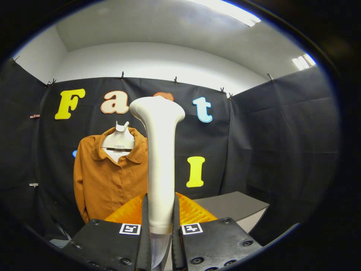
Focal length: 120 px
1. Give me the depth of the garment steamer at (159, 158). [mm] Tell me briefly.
From the lens, the garment steamer at (159, 158) is about 120 mm away.
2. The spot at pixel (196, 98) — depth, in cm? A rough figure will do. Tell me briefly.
The spot at pixel (196, 98) is at a depth of 114 cm.
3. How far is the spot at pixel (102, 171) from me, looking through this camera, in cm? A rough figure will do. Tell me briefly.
Relative to the camera, the spot at pixel (102, 171) sits at a depth of 42 cm.
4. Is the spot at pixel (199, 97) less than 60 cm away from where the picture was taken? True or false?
false
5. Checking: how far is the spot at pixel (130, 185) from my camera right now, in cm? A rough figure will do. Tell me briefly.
The distance between the lens and the spot at pixel (130, 185) is 44 cm.
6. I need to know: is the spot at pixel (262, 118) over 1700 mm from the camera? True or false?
false
